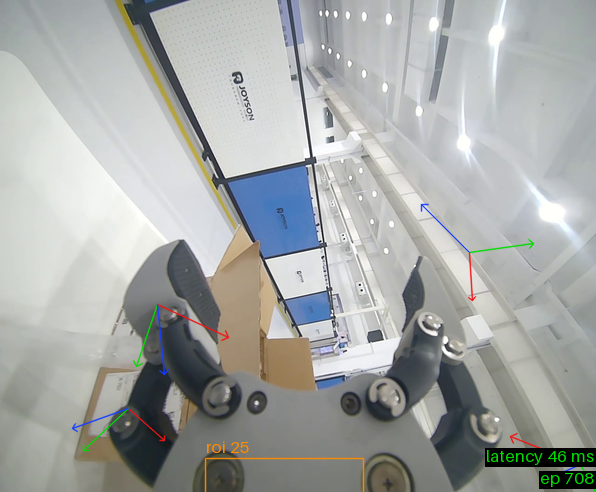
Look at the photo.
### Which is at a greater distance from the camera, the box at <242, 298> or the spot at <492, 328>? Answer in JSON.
{"estimate": "spot at <492, 328>"}

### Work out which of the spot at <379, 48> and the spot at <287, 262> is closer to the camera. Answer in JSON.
{"estimate": "spot at <287, 262>"}

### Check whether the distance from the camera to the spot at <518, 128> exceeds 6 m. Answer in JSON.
{"estimate": false}

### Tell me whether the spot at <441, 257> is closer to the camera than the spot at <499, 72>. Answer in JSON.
{"estimate": false}

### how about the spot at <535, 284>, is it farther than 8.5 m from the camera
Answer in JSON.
{"estimate": false}

